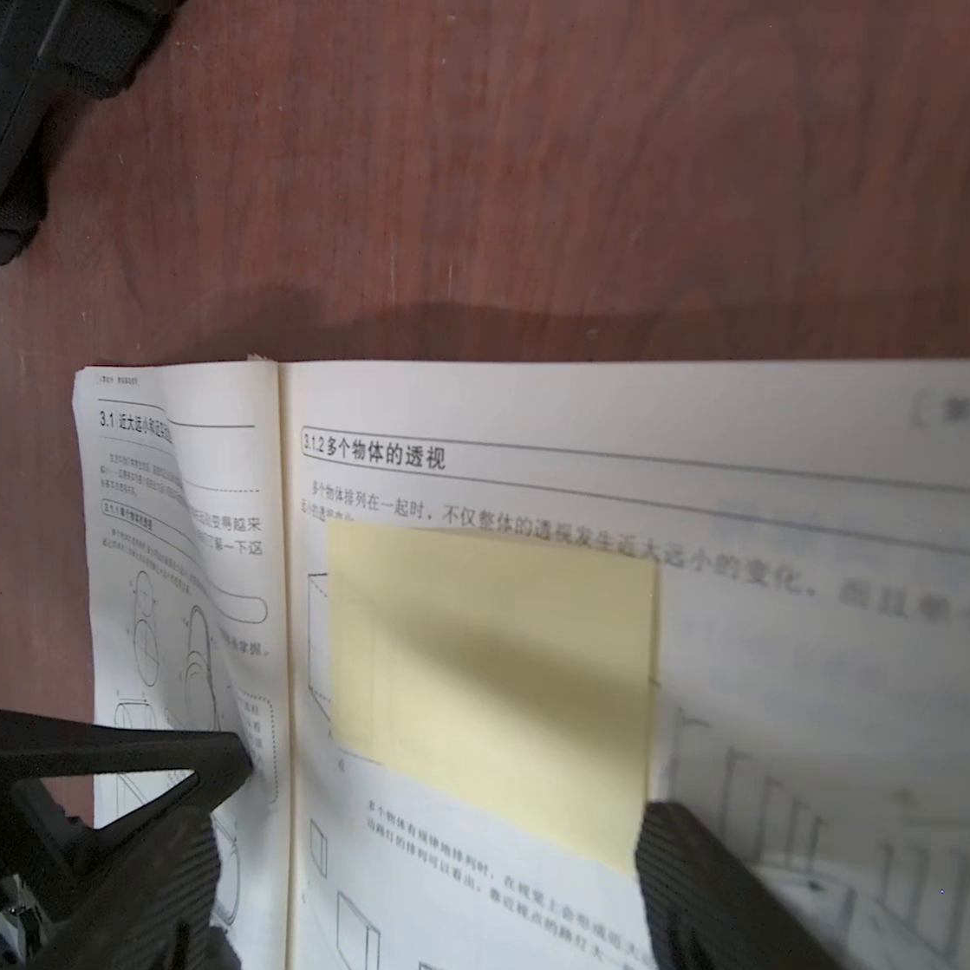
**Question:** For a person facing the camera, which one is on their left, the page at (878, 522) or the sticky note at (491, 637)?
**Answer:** the page

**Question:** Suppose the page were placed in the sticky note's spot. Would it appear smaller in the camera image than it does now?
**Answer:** yes

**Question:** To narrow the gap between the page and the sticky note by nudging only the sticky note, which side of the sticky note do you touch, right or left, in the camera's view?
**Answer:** left

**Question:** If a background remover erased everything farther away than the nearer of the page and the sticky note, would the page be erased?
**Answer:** no

